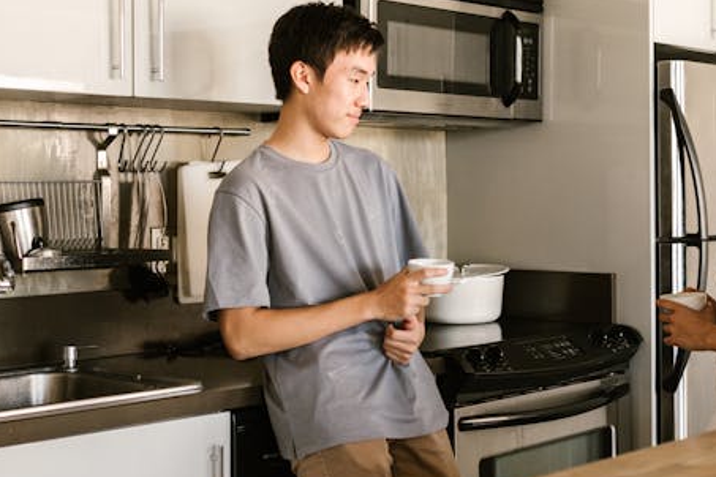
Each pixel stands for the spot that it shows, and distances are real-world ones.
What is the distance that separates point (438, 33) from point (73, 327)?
3.93 feet

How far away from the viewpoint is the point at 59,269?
2473 mm

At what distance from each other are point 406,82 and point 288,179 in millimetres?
941

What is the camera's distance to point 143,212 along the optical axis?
9.31ft

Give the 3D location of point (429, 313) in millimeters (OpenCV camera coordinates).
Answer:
(193, 204, 3298)

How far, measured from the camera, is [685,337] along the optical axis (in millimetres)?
2103

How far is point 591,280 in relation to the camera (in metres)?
3.33

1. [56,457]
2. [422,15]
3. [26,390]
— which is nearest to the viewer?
[56,457]

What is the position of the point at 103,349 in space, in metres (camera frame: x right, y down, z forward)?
(-0.58, 0.25, 2.78)

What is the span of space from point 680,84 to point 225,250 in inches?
61.5

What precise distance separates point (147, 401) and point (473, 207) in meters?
1.68

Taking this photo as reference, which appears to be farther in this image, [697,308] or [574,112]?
[574,112]

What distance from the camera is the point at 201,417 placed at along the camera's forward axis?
2.28 metres

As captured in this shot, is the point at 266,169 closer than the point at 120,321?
Yes

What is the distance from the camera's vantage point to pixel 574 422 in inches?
120

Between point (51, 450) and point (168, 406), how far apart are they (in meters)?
0.24

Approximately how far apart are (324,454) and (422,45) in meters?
1.30

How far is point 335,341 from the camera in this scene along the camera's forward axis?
224 cm

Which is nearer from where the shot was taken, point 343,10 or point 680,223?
point 343,10

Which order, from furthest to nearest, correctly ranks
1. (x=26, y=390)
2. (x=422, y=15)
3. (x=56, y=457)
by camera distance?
(x=422, y=15)
(x=26, y=390)
(x=56, y=457)

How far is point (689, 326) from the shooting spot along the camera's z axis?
6.86 feet

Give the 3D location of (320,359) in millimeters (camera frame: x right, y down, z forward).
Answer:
(-69, 220, 2221)

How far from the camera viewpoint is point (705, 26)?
11.3ft
